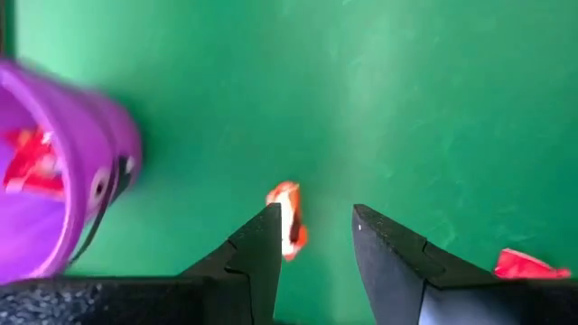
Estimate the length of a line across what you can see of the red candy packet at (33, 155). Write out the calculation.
Actual size ≈ 5.4 cm
Edges: (33, 192), (34, 130)
Size in pixels = √((34 − 33)² + (192 − 130)²) = 62 px
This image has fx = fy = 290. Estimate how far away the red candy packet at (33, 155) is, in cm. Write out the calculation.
Depth = focal length × actual size / size in pixels = 290 × 5.4 / 62 = 25.3 cm
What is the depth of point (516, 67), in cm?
27.0
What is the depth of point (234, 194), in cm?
31.1
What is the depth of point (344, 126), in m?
0.290
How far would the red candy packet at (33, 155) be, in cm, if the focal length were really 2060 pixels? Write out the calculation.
Depth = focal length × actual size / size in pixels = 2060 × 5.4 / 62 = 179.4 cm
